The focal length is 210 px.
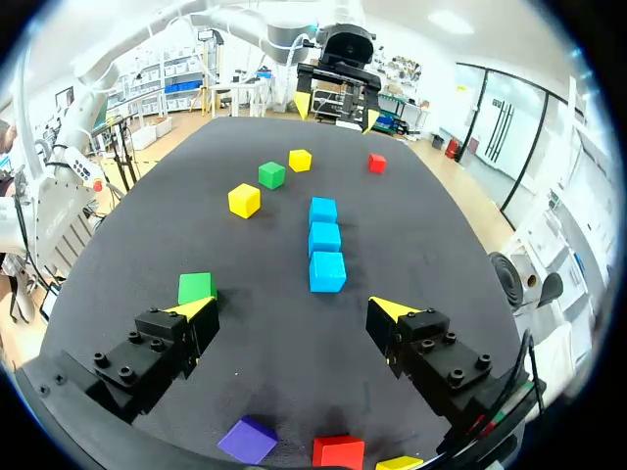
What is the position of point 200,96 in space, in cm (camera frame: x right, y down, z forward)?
(-208.8, -277.4, 336.6)

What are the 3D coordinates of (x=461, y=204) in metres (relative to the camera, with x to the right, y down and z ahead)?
(2.013, -0.289, 1.972)

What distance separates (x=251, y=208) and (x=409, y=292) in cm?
22.3

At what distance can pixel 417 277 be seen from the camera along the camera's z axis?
0.739 ft

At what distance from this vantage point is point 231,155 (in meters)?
0.395

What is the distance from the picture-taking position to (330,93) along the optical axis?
120.83 inches

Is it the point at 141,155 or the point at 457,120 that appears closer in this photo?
the point at 141,155

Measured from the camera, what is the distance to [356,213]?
0.300 metres

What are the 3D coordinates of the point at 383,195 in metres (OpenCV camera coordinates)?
(0.152, -0.058, 0.351)

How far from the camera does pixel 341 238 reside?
0.260 m

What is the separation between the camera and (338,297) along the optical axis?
0.653ft

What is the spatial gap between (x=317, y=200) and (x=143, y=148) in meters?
3.055

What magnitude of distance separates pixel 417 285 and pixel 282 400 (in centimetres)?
19.7

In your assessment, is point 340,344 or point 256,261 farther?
point 256,261

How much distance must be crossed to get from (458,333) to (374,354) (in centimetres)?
12.1

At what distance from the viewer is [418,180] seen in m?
0.424

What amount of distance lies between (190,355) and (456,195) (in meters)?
2.950

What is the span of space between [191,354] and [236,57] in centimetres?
471.6

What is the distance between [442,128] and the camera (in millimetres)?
3645

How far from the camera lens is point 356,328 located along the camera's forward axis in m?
0.175

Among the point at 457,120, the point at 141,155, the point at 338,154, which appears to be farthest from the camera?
the point at 457,120

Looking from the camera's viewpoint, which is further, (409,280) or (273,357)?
(409,280)

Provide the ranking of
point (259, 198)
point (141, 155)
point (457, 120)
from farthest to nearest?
point (457, 120), point (141, 155), point (259, 198)
